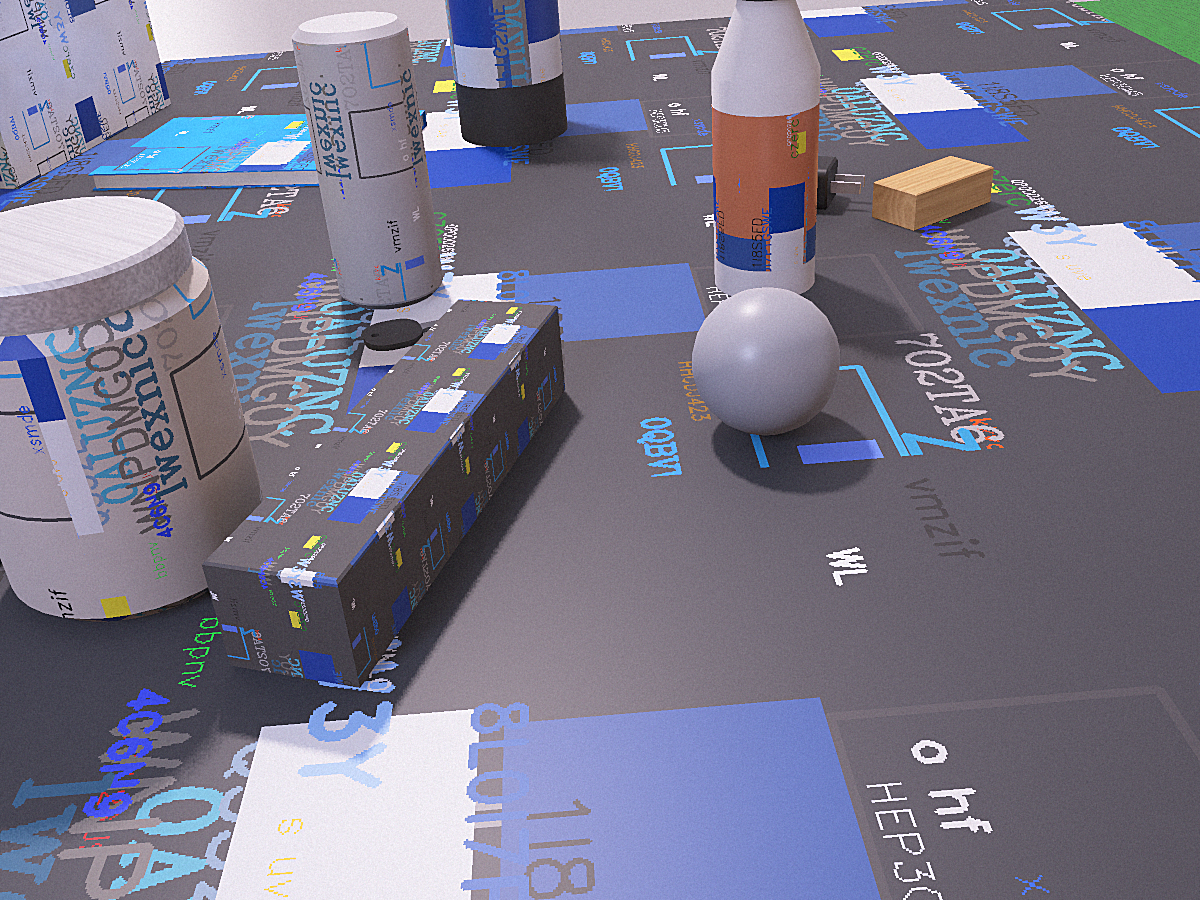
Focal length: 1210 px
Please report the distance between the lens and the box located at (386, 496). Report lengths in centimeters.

Close to 37.7 centimetres.

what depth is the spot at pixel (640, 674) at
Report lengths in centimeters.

35.8 centimetres or so.

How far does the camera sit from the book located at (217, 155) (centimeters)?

Depth: 81.7 centimetres.

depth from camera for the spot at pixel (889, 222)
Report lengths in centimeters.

Its depth is about 65.9 centimetres.

